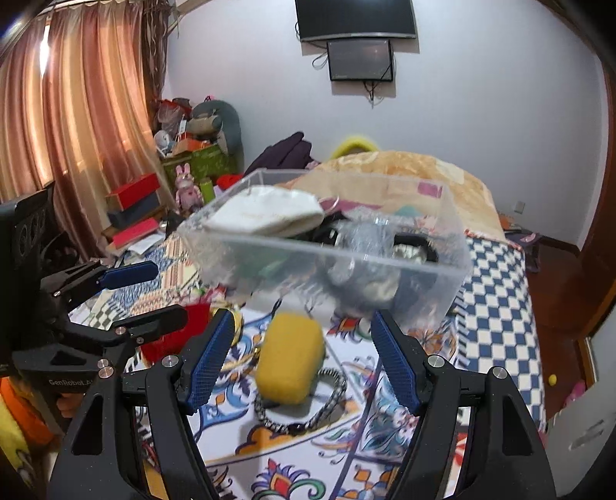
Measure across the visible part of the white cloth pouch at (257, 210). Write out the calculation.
True size ~ 11.0 cm
Edges: (219, 208), (324, 215)
Apparent size = sqrt((324 - 219)**2 + (215 - 208)**2) = 105 px
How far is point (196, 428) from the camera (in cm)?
13.2
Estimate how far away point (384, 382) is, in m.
0.15
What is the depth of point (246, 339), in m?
0.20
